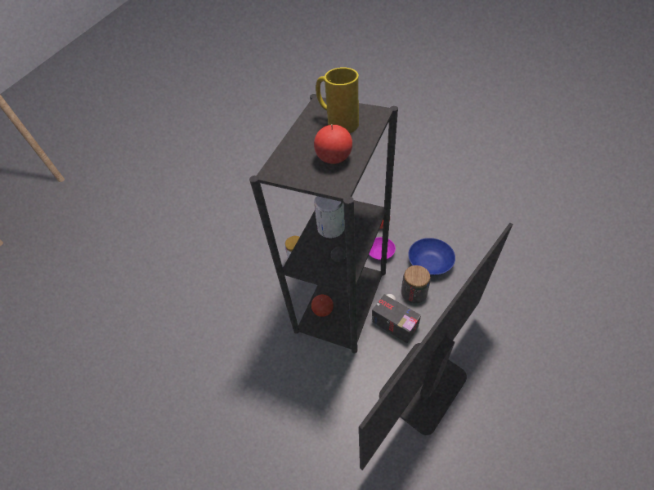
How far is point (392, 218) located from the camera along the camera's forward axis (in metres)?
1.543

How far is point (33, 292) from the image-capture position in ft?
4.727

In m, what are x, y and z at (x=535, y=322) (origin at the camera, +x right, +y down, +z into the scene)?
(0.639, 0.236, 1.236)

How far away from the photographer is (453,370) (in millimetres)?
1151

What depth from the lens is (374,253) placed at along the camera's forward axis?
143.9 cm

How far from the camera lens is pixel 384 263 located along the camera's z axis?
4.358ft

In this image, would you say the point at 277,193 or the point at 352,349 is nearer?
the point at 352,349

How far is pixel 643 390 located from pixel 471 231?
67.3cm

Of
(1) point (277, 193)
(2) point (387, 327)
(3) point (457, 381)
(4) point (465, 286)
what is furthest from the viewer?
(1) point (277, 193)

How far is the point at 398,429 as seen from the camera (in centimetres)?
107.1

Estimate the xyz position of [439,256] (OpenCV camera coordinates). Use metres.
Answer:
(0.392, 0.041, 1.409)

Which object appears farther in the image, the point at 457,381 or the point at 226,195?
the point at 226,195

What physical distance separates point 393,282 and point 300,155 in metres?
0.688

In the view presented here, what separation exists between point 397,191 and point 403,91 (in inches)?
29.46

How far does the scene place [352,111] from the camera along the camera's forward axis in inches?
31.93

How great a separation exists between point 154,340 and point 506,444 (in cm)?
105.9

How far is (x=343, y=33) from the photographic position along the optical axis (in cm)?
254.9
